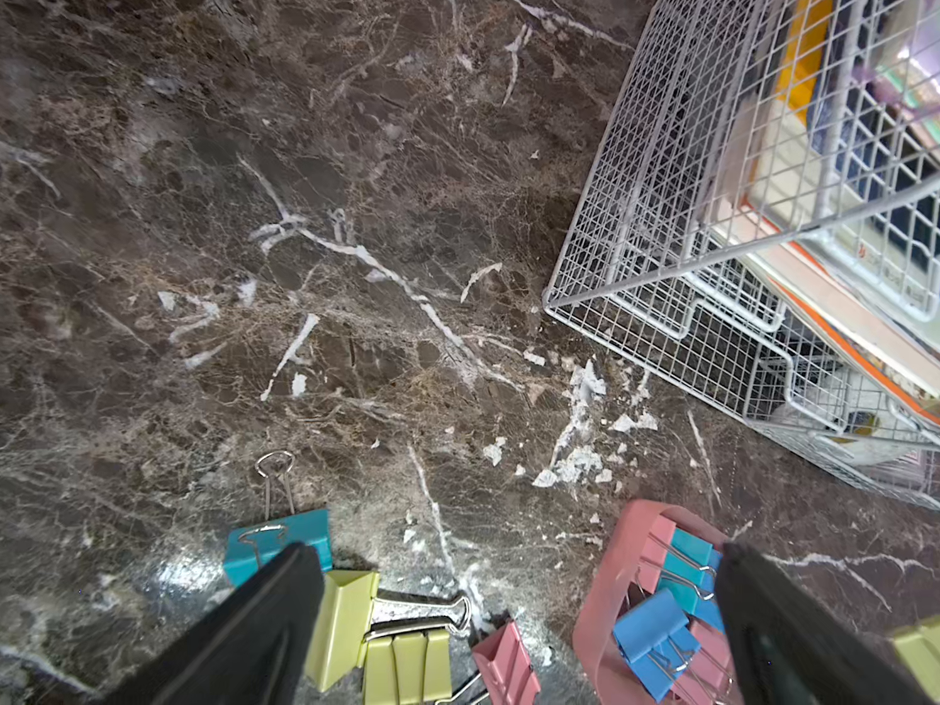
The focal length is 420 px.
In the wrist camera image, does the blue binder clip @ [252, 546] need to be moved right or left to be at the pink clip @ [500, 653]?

right

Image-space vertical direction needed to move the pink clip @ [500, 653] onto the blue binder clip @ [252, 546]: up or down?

up

